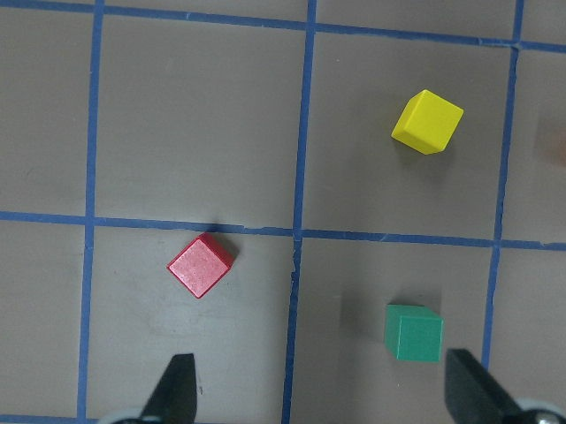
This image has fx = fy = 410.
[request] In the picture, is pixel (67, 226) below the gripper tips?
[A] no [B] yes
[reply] [A] no
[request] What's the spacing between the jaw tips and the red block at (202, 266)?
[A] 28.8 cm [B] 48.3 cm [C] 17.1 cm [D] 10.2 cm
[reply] [A] 28.8 cm
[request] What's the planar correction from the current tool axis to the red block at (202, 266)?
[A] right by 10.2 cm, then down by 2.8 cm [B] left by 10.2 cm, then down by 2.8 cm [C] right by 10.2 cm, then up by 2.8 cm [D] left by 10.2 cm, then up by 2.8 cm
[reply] [B] left by 10.2 cm, then down by 2.8 cm
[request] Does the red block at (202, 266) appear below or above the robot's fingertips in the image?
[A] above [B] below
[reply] [A] above
